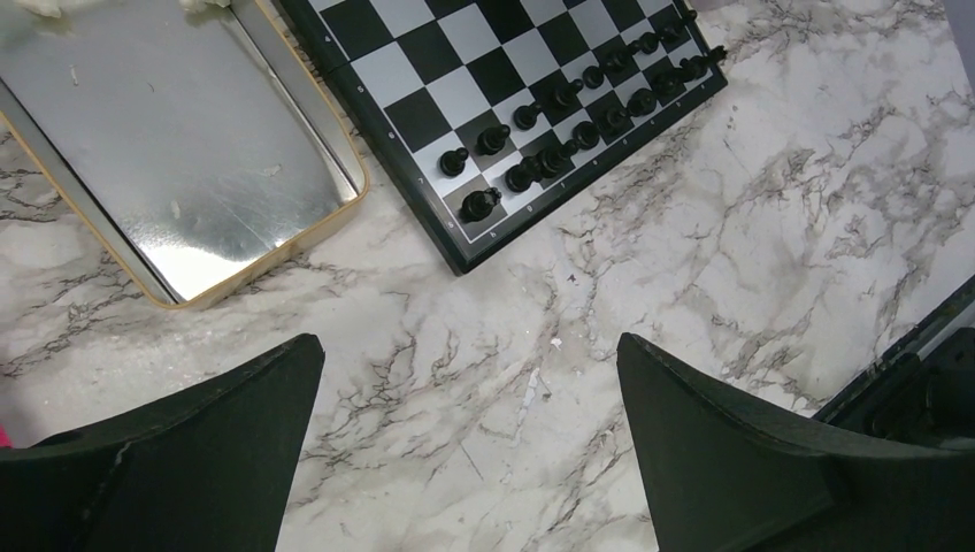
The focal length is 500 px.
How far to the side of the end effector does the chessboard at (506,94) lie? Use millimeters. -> Roughly 18 millimeters right for the chessboard at (506,94).
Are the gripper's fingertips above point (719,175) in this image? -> No.
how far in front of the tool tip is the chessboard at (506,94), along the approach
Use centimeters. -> 22.4 centimeters in the pointing direction.
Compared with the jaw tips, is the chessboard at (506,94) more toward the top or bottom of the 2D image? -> The chessboard at (506,94) is closer to the top edge than the jaw tips.
